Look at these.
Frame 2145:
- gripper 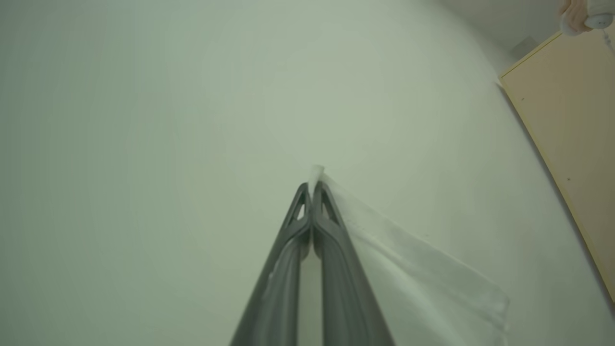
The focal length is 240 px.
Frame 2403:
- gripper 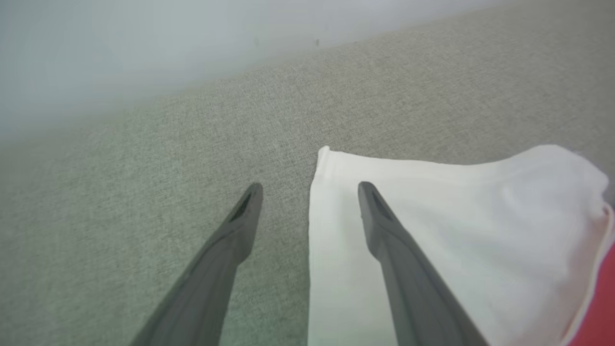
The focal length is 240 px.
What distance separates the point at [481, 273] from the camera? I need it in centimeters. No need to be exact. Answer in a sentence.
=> Looking through the camera, the point at [481, 273] is about 11 centimetres away.
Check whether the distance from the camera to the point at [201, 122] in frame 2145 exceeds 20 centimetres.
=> yes
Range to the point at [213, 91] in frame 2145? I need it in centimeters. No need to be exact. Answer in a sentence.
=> Along the camera's viewing axis, the point at [213, 91] in frame 2145 is 26 centimetres out.
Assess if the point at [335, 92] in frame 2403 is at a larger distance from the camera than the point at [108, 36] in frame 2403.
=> no
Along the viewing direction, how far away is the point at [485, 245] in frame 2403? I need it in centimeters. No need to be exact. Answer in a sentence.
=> Looking through the camera, the point at [485, 245] in frame 2403 is about 12 centimetres away.
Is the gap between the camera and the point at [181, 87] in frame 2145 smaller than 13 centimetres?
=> no
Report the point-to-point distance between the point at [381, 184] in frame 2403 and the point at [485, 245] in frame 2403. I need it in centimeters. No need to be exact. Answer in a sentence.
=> Measured in 3D, the distance from the point at [381, 184] in frame 2403 to the point at [485, 245] in frame 2403 is 6 centimetres.
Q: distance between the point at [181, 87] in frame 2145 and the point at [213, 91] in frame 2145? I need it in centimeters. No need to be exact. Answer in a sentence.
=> Measured in 3D, the distance from the point at [181, 87] in frame 2145 to the point at [213, 91] in frame 2145 is 4 centimetres.
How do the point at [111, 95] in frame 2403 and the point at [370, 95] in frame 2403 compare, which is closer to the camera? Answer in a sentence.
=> Of the point at [370, 95] in frame 2403 and the point at [111, 95] in frame 2403, the one nearer the lens is the point at [370, 95] in frame 2403.
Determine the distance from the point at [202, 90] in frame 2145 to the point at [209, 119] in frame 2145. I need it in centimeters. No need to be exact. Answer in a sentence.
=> In the real scene, the point at [202, 90] in frame 2145 and the point at [209, 119] in frame 2145 are separated by 4 centimetres, point to point.
